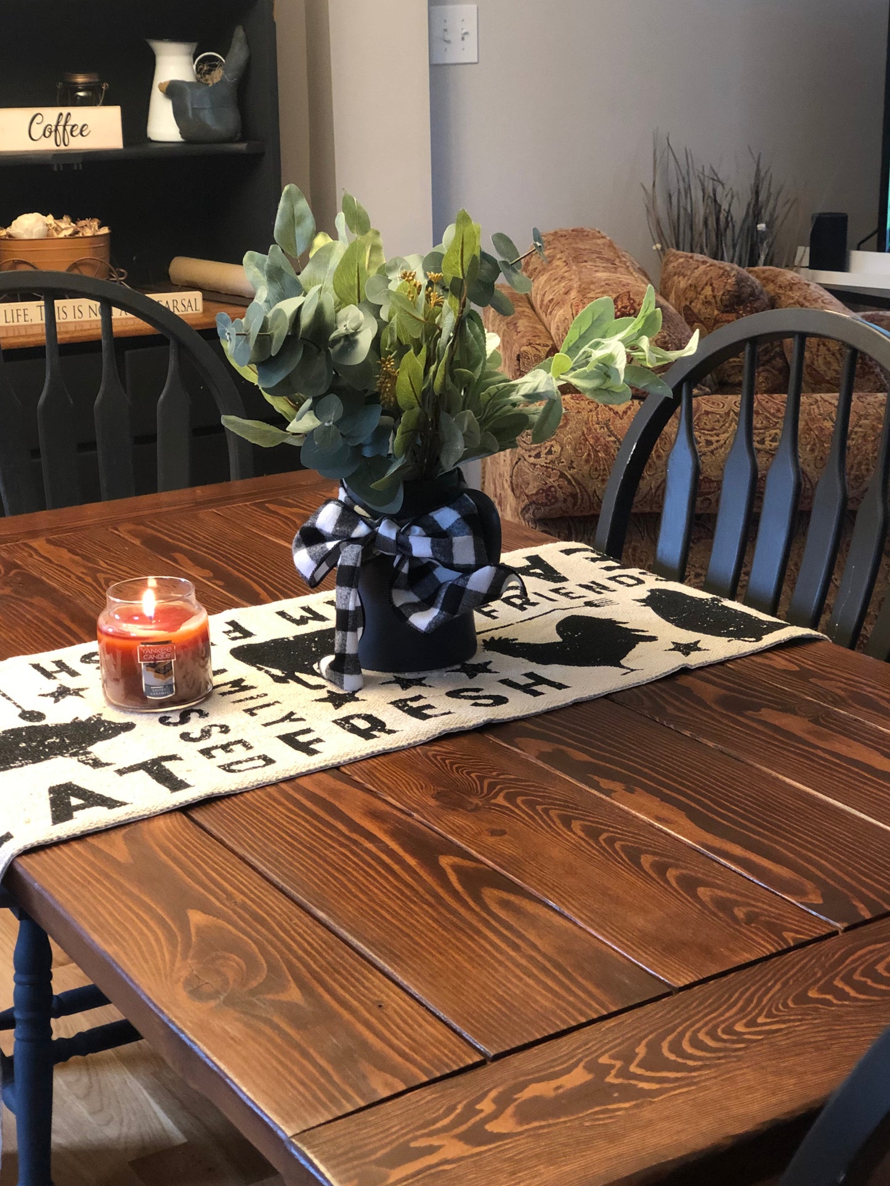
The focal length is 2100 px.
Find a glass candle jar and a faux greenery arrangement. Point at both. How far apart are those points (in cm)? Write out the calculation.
Glass candle jar: pixel (154, 644), depth ~ 172.1 cm
Faux greenery arrangement: pixel (409, 352), depth ~ 172.1 cm
Difference in the image plane ~ 31.7 cm
Depth difference = 172.1 - 172.1 = 0.0 cm
Total distance = sqrt(difference in the image plane**2 + depth difference**2) = sqrt(31.7**2 + 0.0**2) = 31.7 cm
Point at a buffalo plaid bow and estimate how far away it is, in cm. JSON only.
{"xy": [417, 567], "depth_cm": 178.6}
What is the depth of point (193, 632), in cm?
174.4
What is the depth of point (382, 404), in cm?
174.1
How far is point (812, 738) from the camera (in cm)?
172.7
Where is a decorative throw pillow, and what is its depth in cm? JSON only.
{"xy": [592, 280], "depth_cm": 334.5}
